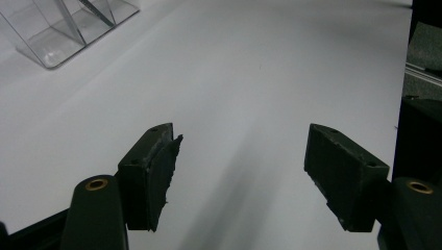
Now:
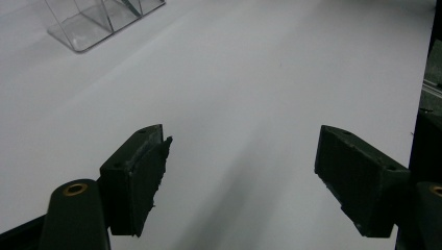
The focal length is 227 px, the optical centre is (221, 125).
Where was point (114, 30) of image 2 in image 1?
[86, 43]
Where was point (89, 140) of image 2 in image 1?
[66, 161]
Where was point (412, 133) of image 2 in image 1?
[396, 127]
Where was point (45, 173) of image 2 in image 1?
[20, 200]
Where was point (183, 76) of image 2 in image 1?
[162, 85]
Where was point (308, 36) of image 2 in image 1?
[287, 34]
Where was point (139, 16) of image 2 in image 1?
[112, 26]
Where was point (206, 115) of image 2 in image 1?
[187, 124]
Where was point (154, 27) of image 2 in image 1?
[130, 36]
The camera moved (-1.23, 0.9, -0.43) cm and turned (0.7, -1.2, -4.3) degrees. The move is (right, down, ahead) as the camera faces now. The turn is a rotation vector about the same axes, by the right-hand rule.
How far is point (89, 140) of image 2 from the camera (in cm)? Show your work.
Match in image 1: (66, 161)
Lens distortion: small
With the camera's turn undone = (66, 161) rotated by (-0.7, 1.2, 4.3) degrees = (70, 152)
Shift in x = 70 - 89 = -19 px
Pixels from centre = 70 - 221 = -151 px
Depth = (focal length * move right - pixels from centre * move ahead) / shift = (227 * (-1.23) - (-151) * (-0.43)) / (-19) = (-279.21 - 64.93) / (-19) = -344.14 / (-19) = 18.1 cm
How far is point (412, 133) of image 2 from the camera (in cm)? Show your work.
Match in image 1: (396, 127)
Lens distortion: small
With the camera's turn undone = (396, 127) rotated by (-0.7, 1.2, 4.3) degrees = (403, 143)
Shift in y = 143 - 133 = 10 px
Pixels from centre = 143 - 125 = 18 px
Depth = (focal length * move down - pixels from centre * move ahead) / shift = (227 * 0.9 - 18 * (-0.43)) / 10 = (204.3 - (-7.74)) / 10 = 212.04 / 10 = 21.2 cm
